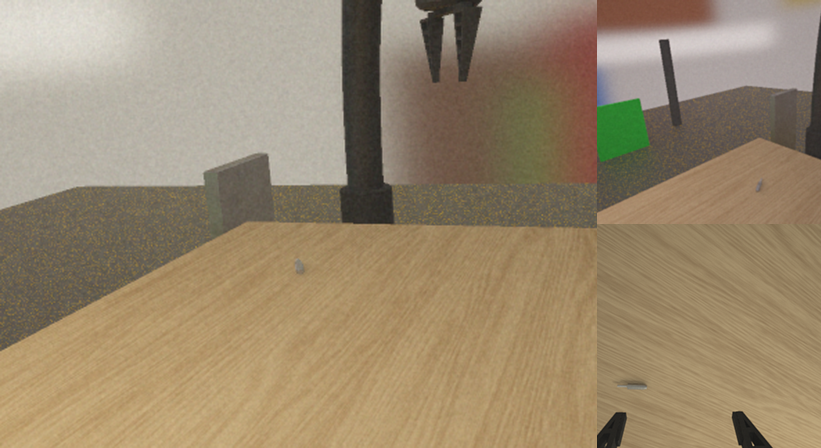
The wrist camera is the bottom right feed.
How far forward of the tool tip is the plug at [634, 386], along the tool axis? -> approx. 204 millimetres
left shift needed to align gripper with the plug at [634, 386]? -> yes
